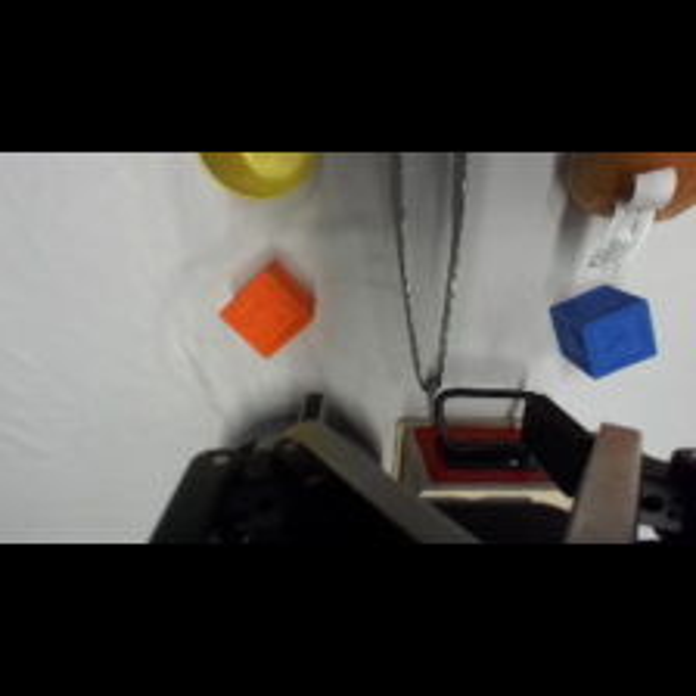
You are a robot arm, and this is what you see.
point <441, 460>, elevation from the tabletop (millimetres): 63
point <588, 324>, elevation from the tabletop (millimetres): 49
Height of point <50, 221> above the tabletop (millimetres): 0
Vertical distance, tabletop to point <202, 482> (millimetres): 278
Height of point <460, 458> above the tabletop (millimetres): 59
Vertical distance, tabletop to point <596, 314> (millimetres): 39
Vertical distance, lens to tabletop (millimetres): 354
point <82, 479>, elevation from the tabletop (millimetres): 0
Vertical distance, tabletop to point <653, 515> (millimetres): 279
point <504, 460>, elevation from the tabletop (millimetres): 63
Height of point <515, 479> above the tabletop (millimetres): 90
